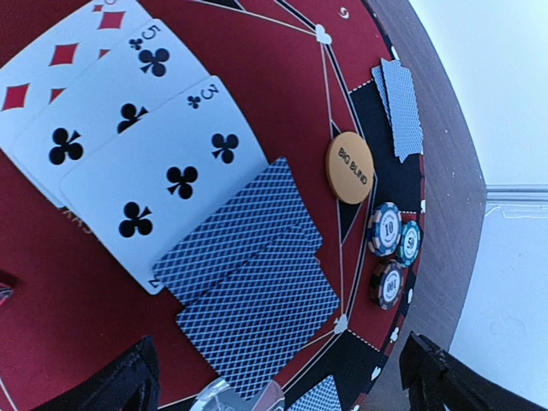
Of the surface at (134, 281) and the surface at (386, 342), the one sitting further away is the surface at (386, 342).
The surface at (221, 44) is at a depth of 13.1 centimeters.
Along the optical axis, the surface at (497, 314) is offset behind the surface at (374, 400) by 16.5 centimeters.
The range from the camera to the surface at (431, 256) is 29.7 centimeters.
